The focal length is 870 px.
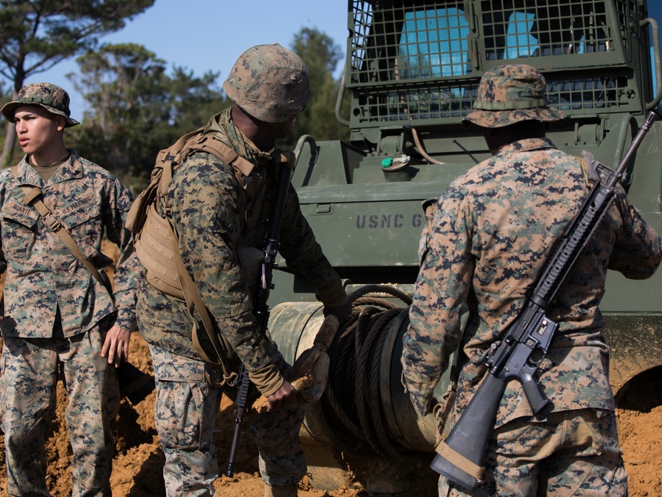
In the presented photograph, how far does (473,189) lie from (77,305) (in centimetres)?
193

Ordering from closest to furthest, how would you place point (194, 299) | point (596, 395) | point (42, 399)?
point (596, 395) → point (194, 299) → point (42, 399)

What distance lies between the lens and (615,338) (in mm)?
3844

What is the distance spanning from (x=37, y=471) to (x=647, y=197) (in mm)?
2901

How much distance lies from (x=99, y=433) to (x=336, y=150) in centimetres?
192

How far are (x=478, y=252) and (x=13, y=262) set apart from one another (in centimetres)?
218

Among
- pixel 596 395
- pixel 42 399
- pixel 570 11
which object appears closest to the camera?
pixel 596 395

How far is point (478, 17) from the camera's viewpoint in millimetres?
4690

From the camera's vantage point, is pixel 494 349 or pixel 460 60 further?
pixel 460 60

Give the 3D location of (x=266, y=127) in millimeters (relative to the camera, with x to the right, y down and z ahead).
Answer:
(-223, -420, 3026)

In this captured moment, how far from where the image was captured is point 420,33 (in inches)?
193

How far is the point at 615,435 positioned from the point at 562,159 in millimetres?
826

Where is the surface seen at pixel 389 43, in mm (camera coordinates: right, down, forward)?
(339, -1180, 5007)

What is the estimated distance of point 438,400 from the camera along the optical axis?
346cm

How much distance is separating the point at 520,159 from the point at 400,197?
1568 mm

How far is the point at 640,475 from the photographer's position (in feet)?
12.7

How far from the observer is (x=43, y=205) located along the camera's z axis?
3697 millimetres

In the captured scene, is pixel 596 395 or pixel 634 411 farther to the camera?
pixel 634 411

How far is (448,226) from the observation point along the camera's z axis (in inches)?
98.7

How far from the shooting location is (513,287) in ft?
8.23

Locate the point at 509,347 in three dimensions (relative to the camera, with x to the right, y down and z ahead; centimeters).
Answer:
(51, 28, 250)

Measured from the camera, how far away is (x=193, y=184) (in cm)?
280

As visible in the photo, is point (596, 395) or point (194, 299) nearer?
point (596, 395)
